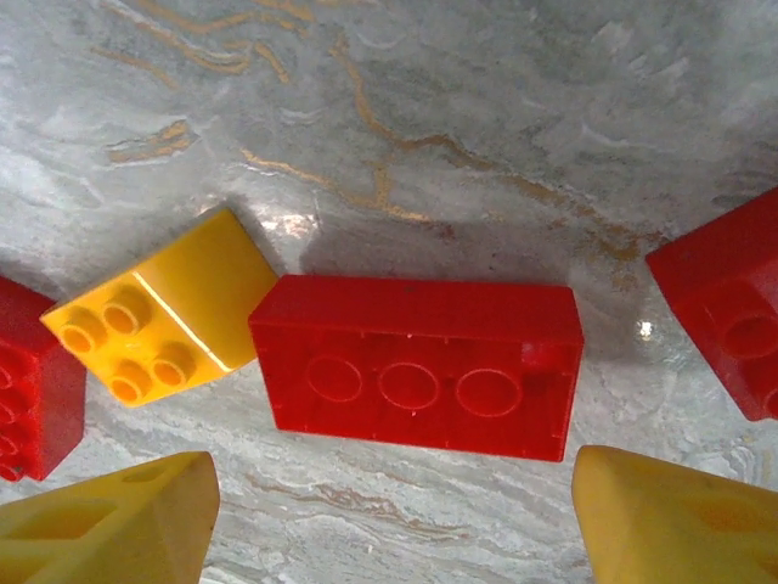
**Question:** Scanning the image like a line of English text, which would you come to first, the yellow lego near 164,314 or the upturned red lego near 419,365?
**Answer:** the yellow lego

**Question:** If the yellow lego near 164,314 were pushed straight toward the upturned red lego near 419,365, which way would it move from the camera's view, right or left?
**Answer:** right

